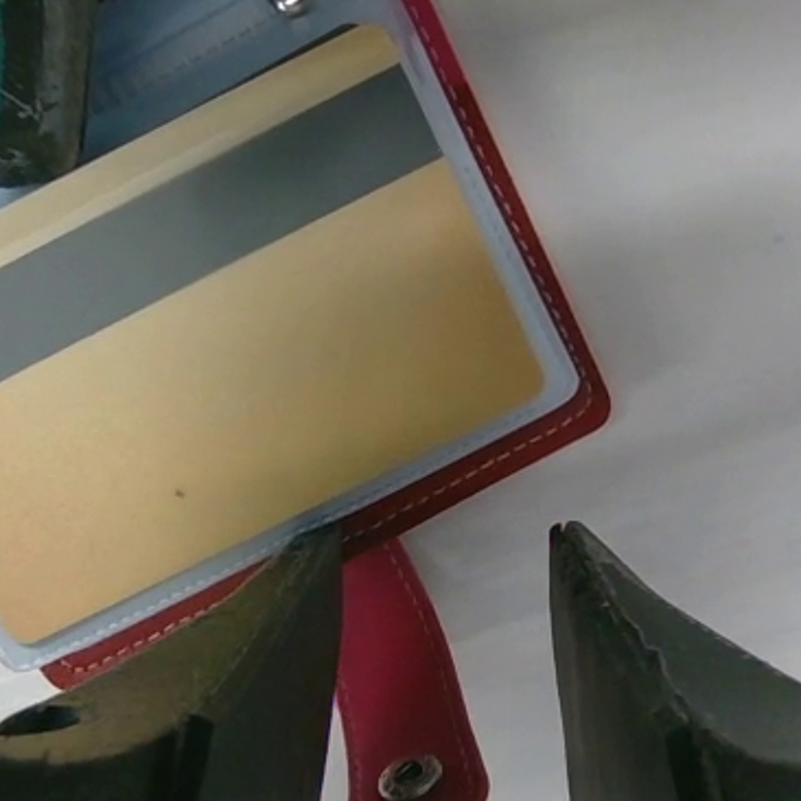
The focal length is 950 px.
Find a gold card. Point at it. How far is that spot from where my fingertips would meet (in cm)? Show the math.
Where the fingertips would meet: pixel (442, 539), depth ≈ 15.0 cm
Gold card: pixel (215, 331), depth ≈ 12.7 cm
Forward = object depth − fingertip depth = 12.7 − 15.0 = -2.3 cm
Right of the fingertips ≈ -3.0 cm
Down from the fingertips ≈ -3.0 cm
Straight-line distance = √(forward² + right² + down²) = √((-2.3)² + (-3.0)² + (-3.0)²) = 4.8 cm
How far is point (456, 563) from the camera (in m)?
0.163
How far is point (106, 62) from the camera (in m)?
0.125
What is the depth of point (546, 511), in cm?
16.1
